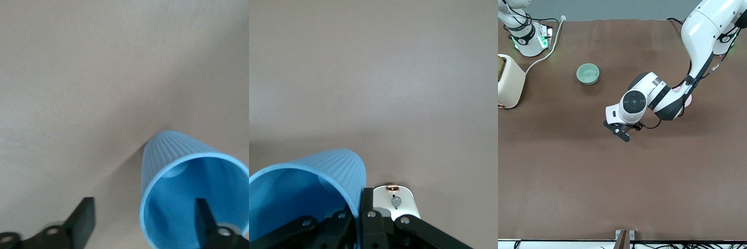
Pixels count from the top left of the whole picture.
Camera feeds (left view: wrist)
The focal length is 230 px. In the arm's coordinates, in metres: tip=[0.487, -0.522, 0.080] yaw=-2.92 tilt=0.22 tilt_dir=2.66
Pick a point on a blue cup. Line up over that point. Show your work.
Blue cup: at (175, 207)
Spot straight below the gripper: (144, 216)
Offset right in the image ≈ 0.033 m
Offset up in the image ≈ -0.021 m (as if seen from straight overhead; perspective puts the point's pixel above the landing spot)
Image right, in the arm's axes = (cos(yaw), sin(yaw)) = (cos(-2.92), sin(-2.92)) = (-0.976, -0.220)
Image up, in the arm's axes = (-sin(yaw), cos(yaw)) = (0.220, -0.976)
Move = offset right × image right + offset up × image up = 0.033 × (-0.976, -0.220) + (-0.021) × (0.220, -0.976) = (-0.037, 0.013) m
Goal = tip + move = (0.487, -0.522) + (-0.037, 0.013) = (0.450, -0.509) m
Distance to move = √((-0.037)² + 0.013²) = 0.039 m
Lined up to begin with (within 0.02 m)? 0.039 ≥ 0.02, so no
